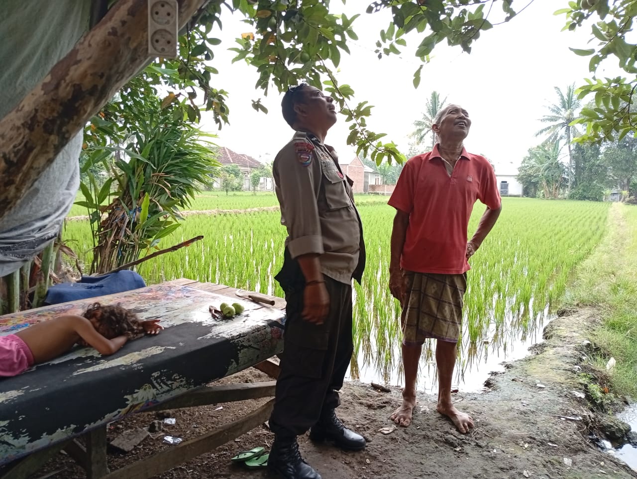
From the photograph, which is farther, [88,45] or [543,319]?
[543,319]

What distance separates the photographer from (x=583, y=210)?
15109mm

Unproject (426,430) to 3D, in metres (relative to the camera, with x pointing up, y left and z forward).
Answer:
(-0.91, -0.52, 1.96)

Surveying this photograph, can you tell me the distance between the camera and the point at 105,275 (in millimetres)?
2670

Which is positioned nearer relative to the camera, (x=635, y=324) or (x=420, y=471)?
(x=420, y=471)

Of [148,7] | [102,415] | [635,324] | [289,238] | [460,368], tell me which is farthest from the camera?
[635,324]

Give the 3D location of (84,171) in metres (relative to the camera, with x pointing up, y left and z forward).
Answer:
(0.45, 1.56, 2.73)

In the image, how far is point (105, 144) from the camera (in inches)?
129

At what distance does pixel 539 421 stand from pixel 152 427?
75.3 inches

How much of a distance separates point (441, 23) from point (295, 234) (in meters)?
0.86

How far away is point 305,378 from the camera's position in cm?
150

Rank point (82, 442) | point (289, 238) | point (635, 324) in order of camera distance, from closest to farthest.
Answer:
point (289, 238) < point (82, 442) < point (635, 324)

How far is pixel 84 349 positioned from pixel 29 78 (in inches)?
37.1

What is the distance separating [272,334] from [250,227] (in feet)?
19.5

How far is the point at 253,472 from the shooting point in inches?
63.7

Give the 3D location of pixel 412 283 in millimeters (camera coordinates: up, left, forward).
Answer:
(-216, -465, 2018)

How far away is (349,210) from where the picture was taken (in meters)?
1.61

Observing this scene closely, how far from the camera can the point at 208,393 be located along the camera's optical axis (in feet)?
5.43

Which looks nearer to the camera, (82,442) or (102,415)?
(102,415)

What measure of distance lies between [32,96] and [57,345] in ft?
2.85

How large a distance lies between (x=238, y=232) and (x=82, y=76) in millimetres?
6180

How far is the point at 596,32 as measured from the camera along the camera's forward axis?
1609 mm

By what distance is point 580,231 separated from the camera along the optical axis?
28.8ft
